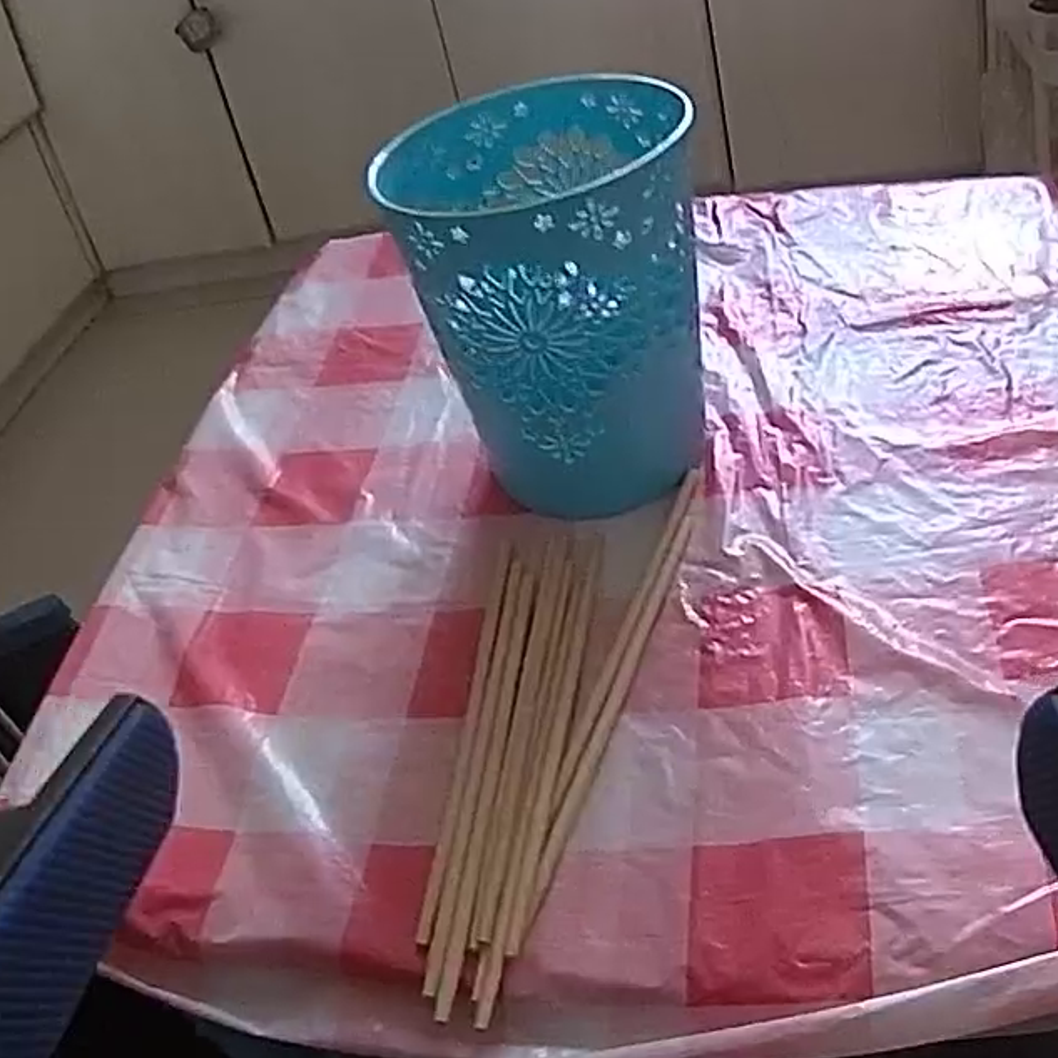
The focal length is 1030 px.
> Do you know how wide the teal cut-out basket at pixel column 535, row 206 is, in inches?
4.2 inches wide.
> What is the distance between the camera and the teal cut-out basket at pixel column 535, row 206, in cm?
I'd say 34.4 centimetres.
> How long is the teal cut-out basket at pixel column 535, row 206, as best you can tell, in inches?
7.5 inches or so.
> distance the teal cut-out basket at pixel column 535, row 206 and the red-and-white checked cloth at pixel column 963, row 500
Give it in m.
Roughly 0.212 metres in a straight line.
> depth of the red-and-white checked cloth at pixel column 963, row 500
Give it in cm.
40.7 centimetres from the camera.
